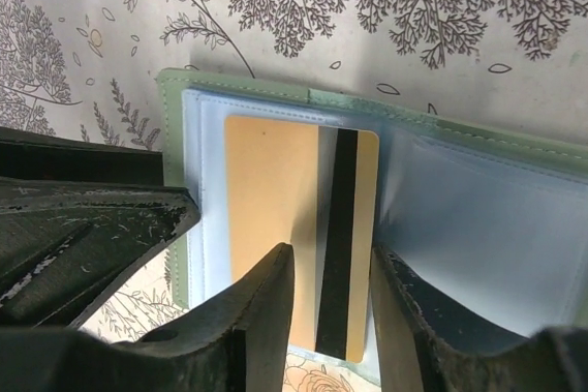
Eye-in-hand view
Q1. Which direction, left or right, aligns the end effector with the card holder at x=517, y=214?
A1. Looks like right.

